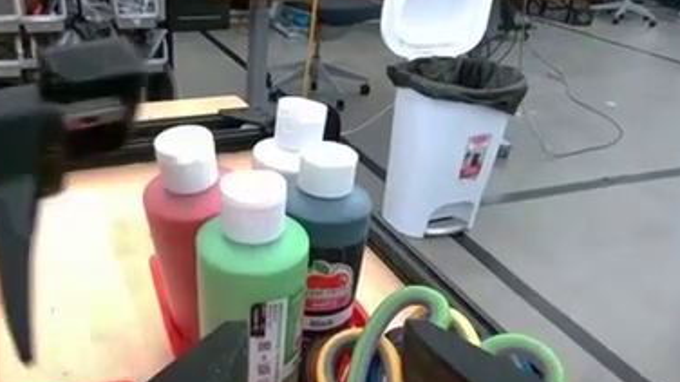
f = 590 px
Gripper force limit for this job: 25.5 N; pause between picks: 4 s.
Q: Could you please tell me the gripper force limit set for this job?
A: 25.5 N
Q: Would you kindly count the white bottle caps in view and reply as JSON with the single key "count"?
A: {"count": 4}
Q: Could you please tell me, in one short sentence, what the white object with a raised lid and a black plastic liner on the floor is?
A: It is a trash can.
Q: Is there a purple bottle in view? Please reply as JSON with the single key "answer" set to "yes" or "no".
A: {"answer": "no"}
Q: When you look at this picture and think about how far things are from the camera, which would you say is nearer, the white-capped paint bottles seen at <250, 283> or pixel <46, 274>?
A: the white-capped paint bottles seen at <250, 283>
